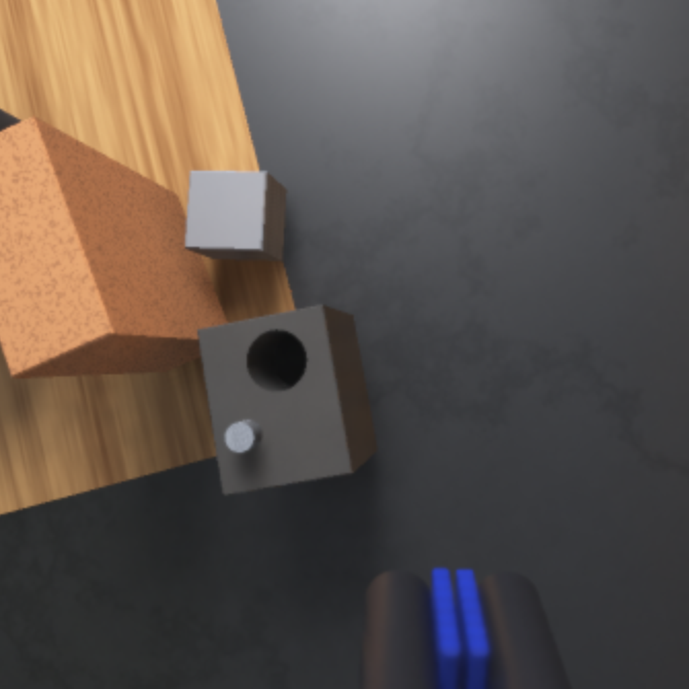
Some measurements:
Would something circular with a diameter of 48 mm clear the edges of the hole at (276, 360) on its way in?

No

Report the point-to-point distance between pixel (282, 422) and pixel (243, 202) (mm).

98 mm

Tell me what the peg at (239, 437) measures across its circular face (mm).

10 mm

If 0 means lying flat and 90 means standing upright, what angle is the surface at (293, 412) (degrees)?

0 deg

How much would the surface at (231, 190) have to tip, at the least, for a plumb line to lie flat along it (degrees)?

90 deg

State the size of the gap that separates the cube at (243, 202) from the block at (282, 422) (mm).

31 mm

